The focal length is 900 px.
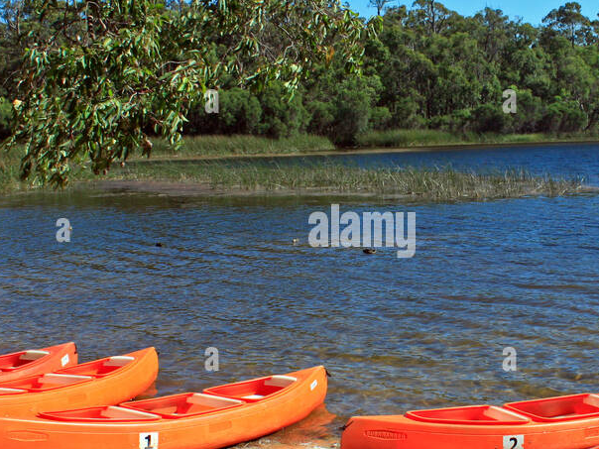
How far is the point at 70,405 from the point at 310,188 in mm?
29427

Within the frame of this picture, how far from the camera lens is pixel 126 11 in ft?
21.7

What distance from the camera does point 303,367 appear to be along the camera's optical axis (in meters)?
12.4

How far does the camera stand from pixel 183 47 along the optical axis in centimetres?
734

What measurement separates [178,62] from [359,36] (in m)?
1.61

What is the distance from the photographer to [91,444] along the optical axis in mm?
8242

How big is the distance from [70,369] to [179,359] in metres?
2.57

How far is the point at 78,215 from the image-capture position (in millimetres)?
32171

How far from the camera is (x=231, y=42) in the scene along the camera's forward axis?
7640 mm

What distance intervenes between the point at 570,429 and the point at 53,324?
9.72 metres

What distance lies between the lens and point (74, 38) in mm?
6824

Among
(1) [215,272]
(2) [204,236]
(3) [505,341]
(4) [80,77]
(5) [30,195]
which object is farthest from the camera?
(5) [30,195]

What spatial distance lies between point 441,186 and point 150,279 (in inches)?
719

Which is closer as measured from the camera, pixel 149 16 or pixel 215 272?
pixel 149 16

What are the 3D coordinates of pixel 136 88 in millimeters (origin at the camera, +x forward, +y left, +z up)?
(6655, 1167, 972)

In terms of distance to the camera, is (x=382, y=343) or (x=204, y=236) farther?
(x=204, y=236)

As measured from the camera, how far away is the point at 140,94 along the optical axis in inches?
260

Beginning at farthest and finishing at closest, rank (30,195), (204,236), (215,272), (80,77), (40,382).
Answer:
(30,195), (204,236), (215,272), (40,382), (80,77)

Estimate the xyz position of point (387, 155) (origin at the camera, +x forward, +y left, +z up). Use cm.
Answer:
(7258, -710, 555)

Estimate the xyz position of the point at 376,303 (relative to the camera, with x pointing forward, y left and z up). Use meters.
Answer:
(16.12, -1.39, -1.43)

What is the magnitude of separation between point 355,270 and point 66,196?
2216 cm

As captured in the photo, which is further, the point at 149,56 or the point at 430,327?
the point at 430,327

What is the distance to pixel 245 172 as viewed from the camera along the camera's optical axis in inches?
1688
